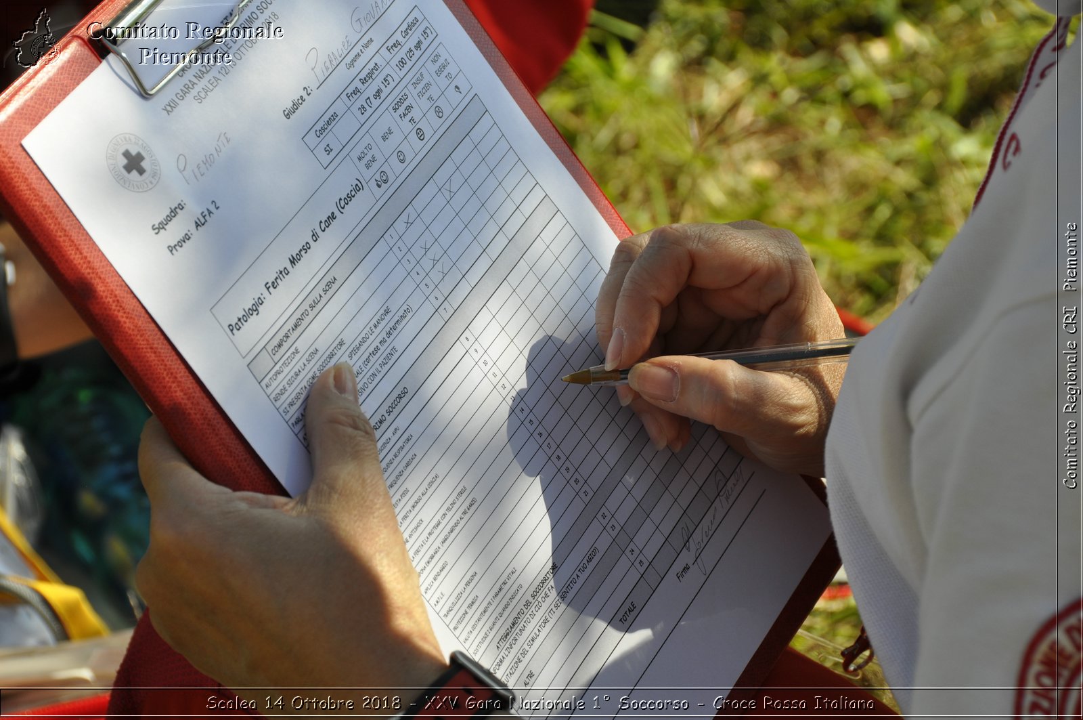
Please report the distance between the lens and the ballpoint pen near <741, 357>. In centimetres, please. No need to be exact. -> 47 cm
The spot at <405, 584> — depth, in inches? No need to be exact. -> 16 in
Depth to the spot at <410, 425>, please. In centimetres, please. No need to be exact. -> 43 cm
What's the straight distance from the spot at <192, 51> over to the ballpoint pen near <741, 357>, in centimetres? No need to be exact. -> 25 cm
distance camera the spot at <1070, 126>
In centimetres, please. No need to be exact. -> 33 cm
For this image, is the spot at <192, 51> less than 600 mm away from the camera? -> Yes
